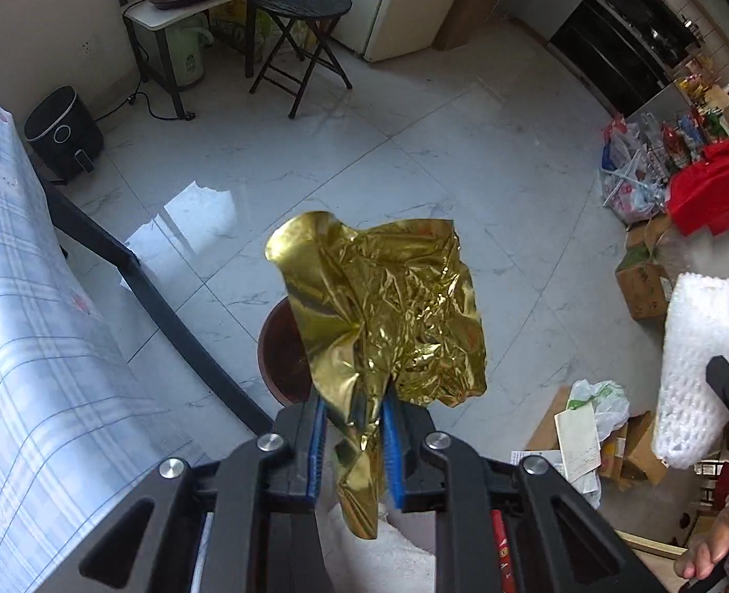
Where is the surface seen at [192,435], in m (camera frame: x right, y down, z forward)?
(-0.454, 0.370, 0.706)

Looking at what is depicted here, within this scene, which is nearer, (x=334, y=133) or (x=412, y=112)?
(x=334, y=133)

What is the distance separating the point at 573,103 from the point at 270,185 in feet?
7.114

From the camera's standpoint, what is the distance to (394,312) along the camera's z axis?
0.106 meters

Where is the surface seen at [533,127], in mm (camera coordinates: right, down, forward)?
(891, -884, 1338)

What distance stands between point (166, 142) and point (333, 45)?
86.6 centimetres

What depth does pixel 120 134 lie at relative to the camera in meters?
0.818

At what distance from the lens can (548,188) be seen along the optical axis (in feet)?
4.059

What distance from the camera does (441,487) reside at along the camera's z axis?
63 mm

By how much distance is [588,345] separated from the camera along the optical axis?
1.100m

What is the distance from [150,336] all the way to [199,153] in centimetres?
60.0

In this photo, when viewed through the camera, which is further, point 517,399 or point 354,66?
point 354,66

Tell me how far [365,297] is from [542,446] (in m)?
1.119

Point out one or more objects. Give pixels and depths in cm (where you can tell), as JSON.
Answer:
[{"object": "round brown bin", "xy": [281, 359], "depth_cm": 65.2}, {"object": "crumpled gold foil wrapper", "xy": [382, 312], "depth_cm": 10.3}, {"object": "blue checked cloth", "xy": [2, 333]}, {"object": "sleeve", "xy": [700, 369]}, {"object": "dark table leg", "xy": [169, 312], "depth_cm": 70.4}]

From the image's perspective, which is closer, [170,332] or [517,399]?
[170,332]

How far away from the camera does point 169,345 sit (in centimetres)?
74.2

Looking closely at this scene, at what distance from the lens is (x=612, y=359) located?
1131mm

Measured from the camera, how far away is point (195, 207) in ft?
2.762
